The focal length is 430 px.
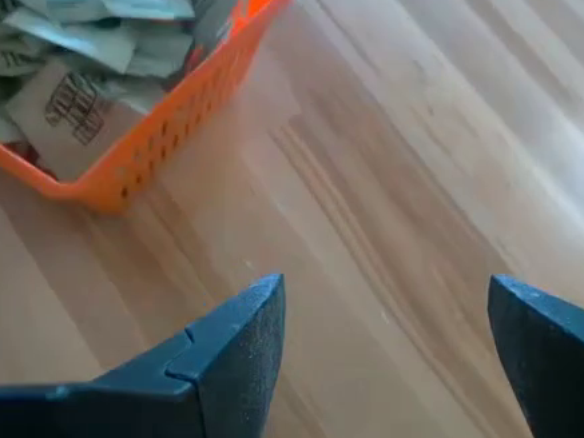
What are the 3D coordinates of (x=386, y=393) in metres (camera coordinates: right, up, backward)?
(0.039, -0.071, -0.172)

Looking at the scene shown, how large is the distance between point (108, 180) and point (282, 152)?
0.280ft

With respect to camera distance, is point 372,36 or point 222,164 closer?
point 222,164

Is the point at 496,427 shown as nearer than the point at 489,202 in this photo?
Yes

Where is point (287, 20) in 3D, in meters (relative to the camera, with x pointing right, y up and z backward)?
(-0.001, 0.106, -0.233)

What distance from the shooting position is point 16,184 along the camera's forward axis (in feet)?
0.600

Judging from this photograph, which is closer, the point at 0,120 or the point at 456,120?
the point at 0,120

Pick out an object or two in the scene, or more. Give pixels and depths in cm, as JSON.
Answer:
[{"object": "bare wooden counter", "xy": [479, 175], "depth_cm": 21.6}, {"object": "orange bin", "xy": [171, 102], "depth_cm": 14.2}]

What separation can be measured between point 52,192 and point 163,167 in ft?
0.228

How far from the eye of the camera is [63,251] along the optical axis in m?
0.176

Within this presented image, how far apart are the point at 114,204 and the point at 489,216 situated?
168mm

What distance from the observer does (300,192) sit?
19.8 cm

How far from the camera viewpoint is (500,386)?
17.9 cm

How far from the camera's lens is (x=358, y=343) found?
0.178m

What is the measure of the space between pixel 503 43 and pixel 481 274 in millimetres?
152

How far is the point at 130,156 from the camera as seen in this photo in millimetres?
140

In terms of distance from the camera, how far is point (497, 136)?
8.90 inches

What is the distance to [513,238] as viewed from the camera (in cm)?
20.6
